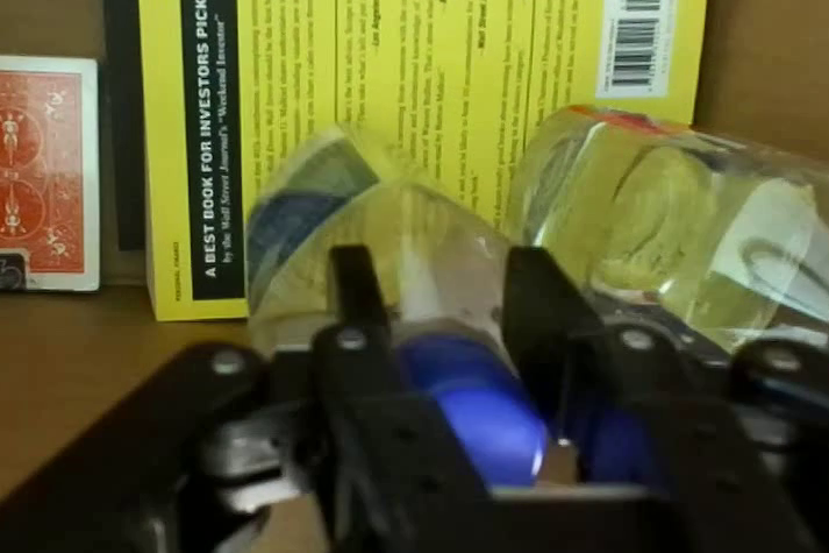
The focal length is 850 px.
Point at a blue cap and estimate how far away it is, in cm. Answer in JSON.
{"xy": [456, 370], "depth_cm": 14.7}
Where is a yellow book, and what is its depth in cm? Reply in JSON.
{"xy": [424, 41], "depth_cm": 30.9}
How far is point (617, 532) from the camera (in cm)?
9.1
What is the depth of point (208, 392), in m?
0.113
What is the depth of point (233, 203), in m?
0.314
